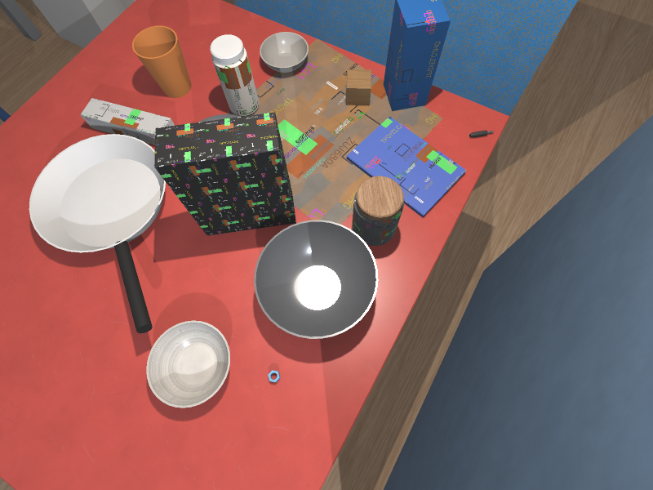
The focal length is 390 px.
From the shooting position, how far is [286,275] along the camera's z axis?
66.2 cm

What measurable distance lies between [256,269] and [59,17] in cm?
188.2

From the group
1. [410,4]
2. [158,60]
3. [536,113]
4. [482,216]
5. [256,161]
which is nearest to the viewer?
[256,161]

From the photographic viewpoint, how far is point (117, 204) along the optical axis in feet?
2.396

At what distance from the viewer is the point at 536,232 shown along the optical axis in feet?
3.216

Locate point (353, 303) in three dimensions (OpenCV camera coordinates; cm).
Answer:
(4.3, 9.4, 63.3)

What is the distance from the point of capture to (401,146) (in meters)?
0.755

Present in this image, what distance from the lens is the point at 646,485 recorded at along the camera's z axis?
0.984 feet

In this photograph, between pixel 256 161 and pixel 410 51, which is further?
pixel 410 51

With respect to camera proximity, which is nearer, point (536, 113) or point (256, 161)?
point (256, 161)

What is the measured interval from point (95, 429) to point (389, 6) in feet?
3.588

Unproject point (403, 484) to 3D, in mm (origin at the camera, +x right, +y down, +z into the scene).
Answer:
(192, 595, 975)

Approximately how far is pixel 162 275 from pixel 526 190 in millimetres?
1391

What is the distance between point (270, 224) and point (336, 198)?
131mm

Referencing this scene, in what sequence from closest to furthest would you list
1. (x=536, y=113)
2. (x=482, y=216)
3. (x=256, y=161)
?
(x=256, y=161) < (x=482, y=216) < (x=536, y=113)

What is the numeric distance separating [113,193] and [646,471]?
829 millimetres

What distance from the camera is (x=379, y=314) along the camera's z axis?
25.34 inches

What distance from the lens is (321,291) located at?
2.156ft

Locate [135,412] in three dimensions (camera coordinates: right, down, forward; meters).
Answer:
(-0.291, 0.255, 0.597)

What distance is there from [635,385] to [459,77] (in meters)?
0.911

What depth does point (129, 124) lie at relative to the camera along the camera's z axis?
75.4cm

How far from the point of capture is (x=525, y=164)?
157.7 cm
